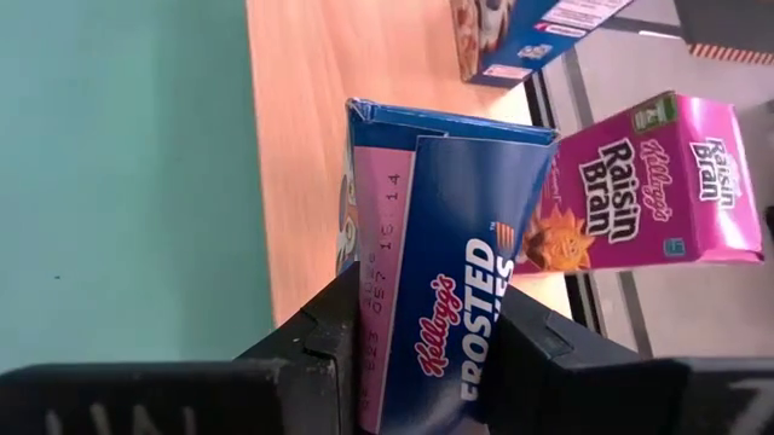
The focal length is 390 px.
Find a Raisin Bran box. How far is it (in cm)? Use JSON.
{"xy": [629, 187], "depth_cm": 17.5}
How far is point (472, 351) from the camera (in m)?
0.074
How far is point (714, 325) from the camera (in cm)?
164.1
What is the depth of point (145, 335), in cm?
21.7
